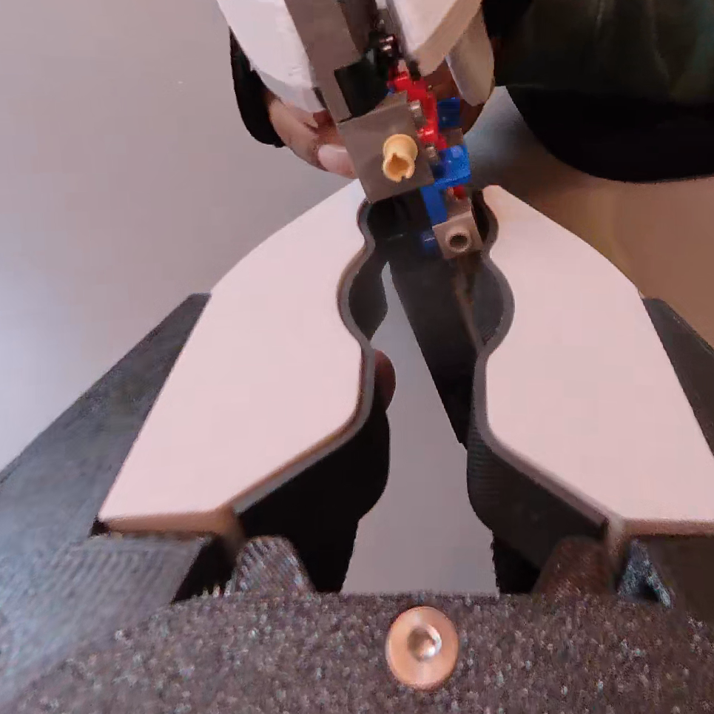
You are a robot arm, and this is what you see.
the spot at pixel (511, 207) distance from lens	109 mm
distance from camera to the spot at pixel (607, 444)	71 mm
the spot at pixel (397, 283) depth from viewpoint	120 mm
